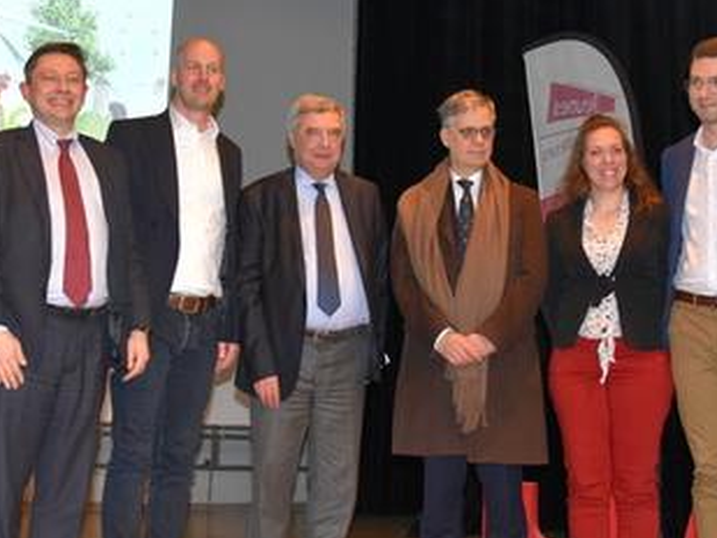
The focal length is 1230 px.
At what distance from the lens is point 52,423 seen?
299 centimetres

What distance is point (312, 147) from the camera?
3505 mm

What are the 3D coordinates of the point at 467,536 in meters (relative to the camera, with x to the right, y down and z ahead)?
(0.59, 1.47, 6.98)

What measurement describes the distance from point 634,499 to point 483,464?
1.40 feet

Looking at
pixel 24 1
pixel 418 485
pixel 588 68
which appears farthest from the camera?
pixel 418 485

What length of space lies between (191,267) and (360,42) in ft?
15.8

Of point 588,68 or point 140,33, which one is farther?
point 140,33

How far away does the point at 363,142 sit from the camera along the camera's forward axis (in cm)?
788

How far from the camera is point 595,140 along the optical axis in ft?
11.8

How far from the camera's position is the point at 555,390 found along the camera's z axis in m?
3.61

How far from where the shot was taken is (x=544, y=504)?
6.64 meters

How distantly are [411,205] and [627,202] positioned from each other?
24.3 inches

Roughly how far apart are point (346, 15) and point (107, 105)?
1.97m

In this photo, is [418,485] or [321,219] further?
[418,485]

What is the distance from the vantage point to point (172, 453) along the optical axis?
3.33 meters

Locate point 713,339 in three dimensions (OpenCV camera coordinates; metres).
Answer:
(0.96, 0.19, 3.45)

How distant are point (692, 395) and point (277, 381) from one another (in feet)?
3.74

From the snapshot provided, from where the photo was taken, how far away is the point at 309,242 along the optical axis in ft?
11.5

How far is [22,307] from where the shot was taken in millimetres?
2883

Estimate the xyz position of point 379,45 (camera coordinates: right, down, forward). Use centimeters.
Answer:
(13, -145, 789)

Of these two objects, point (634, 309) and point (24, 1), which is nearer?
point (634, 309)

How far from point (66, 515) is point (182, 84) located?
119cm

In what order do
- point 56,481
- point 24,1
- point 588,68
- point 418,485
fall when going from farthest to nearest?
point 418,485, point 24,1, point 588,68, point 56,481
